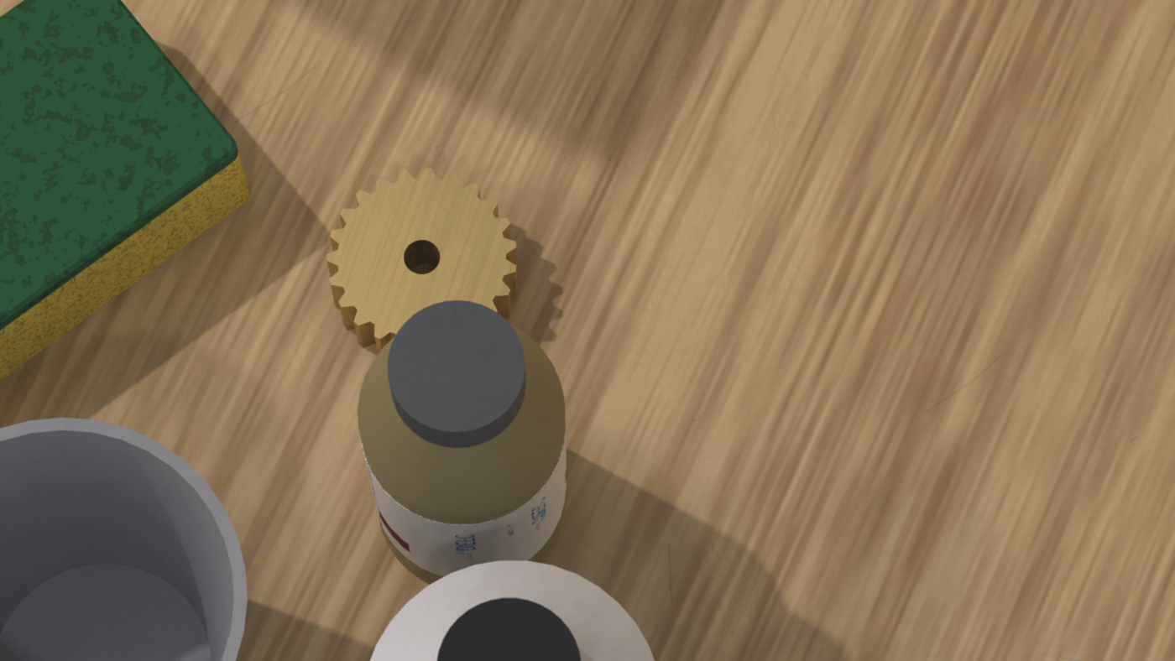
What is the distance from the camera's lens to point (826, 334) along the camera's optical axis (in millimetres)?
843

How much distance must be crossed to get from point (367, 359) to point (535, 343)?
3.78 inches

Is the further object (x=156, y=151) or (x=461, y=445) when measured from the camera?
(x=156, y=151)

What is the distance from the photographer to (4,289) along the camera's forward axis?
80.6cm

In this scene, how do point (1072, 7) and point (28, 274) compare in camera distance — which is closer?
point (28, 274)

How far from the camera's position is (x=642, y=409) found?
837mm

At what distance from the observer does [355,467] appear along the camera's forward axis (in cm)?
83.2

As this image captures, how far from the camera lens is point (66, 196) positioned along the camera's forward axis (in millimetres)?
814

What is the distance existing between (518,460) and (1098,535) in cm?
17.0

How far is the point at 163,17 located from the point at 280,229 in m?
0.07

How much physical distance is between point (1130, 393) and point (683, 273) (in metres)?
0.12

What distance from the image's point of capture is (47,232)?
811 millimetres

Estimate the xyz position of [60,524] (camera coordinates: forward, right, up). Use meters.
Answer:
(0.796, -0.127, -0.047)

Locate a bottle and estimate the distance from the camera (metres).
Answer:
[464, 441], 0.721 metres

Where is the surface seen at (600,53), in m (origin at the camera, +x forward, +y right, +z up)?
(0.866, 0.003, 0.073)

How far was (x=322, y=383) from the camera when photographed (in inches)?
33.01

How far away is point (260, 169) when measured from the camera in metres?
0.86
